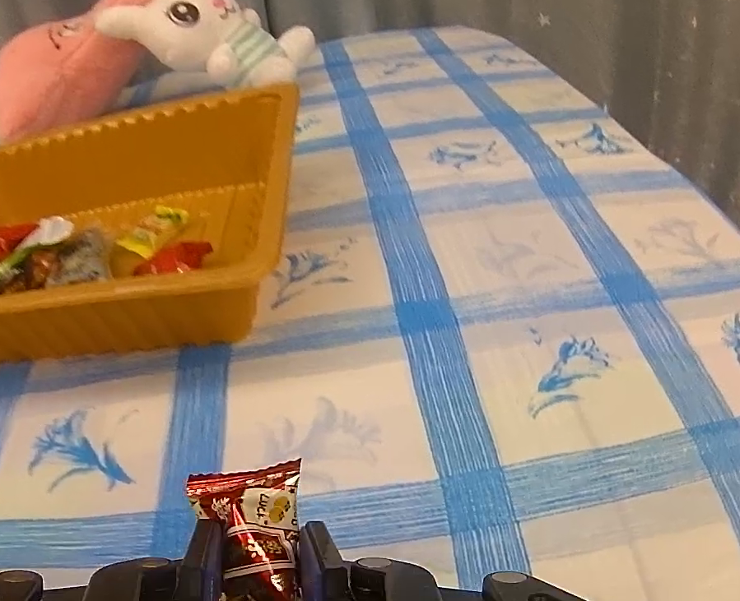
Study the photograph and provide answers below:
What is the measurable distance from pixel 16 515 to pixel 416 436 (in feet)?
0.60

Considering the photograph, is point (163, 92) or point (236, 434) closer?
point (236, 434)

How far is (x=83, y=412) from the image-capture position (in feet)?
0.91

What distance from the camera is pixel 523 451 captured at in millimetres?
242

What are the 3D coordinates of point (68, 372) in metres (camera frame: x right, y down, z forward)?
(-0.162, 0.037, 0.303)

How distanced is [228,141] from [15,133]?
230mm

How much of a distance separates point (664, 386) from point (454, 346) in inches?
4.08

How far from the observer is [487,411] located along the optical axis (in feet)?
0.86

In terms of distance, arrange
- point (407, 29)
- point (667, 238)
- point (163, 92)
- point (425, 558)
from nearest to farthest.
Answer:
point (425, 558) → point (667, 238) → point (163, 92) → point (407, 29)

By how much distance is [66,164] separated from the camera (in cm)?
41.2

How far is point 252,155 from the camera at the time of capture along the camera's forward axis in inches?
16.35

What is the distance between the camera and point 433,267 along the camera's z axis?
34.4cm

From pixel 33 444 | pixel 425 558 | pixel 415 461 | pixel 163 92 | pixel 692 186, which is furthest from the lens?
pixel 163 92

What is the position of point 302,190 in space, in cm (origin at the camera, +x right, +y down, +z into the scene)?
(-4.5, -7.7, 42.4)

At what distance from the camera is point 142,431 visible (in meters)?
0.27

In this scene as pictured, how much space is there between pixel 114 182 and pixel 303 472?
0.942 feet

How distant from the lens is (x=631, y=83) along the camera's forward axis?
88.3 centimetres

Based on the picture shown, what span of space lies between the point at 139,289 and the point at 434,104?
360 mm

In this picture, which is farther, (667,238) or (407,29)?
(407,29)

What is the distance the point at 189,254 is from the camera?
1.095 feet

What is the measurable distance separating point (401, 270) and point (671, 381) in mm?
157

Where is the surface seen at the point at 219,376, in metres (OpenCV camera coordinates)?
(-0.073, 0.036, 0.291)

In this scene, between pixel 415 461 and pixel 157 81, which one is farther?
pixel 157 81
